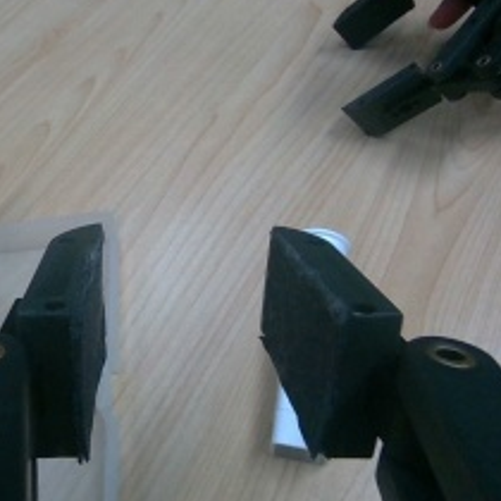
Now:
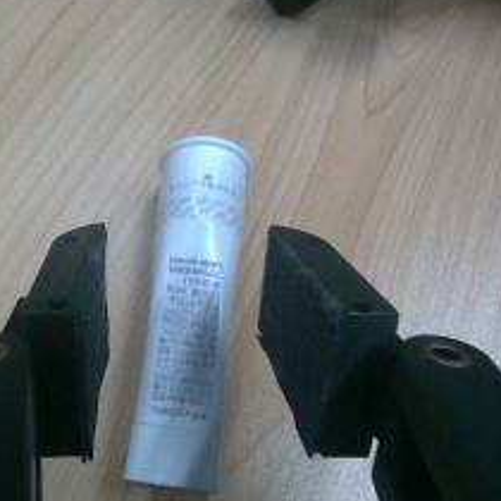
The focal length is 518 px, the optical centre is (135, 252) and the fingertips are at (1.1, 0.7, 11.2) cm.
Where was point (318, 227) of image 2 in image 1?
[398, 294]
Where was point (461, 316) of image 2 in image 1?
out of view
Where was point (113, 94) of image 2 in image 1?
[244, 192]
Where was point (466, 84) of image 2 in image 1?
out of view
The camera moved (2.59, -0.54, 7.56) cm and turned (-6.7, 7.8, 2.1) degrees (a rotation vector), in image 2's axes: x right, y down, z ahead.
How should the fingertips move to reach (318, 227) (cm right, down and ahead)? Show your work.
Same point in image 1: (398, 294)
Lens distortion: small
Corrected for the turn = (398, 294) rotated by (6.7, -7.8, -2.1) degrees = (314, 225)
Shift in x = 314 − 318 = -4 px, too small to triangulate
Estimated depth ≈ 15.4 cm
Right of the camera = (x − centre x) × depth / focal length = (318 − 135) × 15.4 / 518 = 5.4 cm
Down from the camera = (y − centre y) × depth / focal length = (227 − 252) × 15.4 / 518 = -0.7 cm
From the fingertips = (right, down, depth) − fingertips = (5.4, -0.7, 15.4) − (1.1, 0.7, 11.2) = (4.3, -1.4, 4.2) cm
Between the fingers? no
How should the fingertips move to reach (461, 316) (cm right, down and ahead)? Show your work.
Same point in image 1: out of view, so can't triangulate
Estimated depth ≈ 13.8 cm
Right of the camera = (x − centre x) × depth / focal length = (461 − 135) × 13.8 / 518 = 8.7 cm
Down from the camera = (y − centre y) × depth / focal length = (316 − 252) × 13.8 / 518 = 1.7 cm
From the fingertips = (right, down, depth) − fingertips = (8.7, 1.7, 13.8) − (1.1, 0.7, 11.2) = (7.6, 1.0, 2.6) cm
Between the fingers? no
